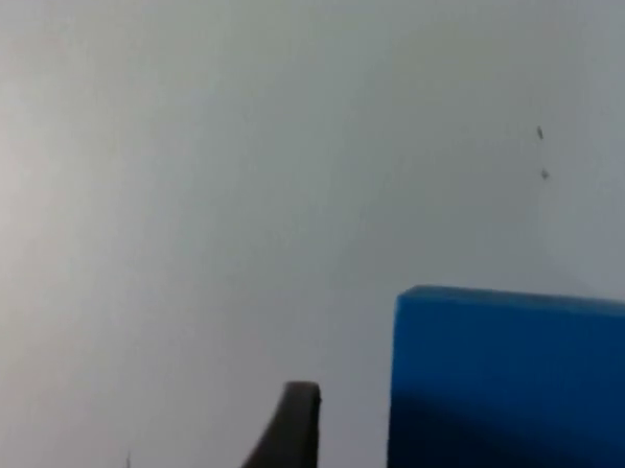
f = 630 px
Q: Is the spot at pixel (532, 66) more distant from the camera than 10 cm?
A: Yes.
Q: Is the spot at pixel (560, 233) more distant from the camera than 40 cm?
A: No.
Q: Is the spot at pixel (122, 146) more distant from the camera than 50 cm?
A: No.
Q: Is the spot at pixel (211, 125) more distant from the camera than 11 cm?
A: Yes.
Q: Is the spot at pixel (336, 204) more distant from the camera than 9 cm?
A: Yes.
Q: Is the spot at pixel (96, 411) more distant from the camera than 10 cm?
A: Yes.
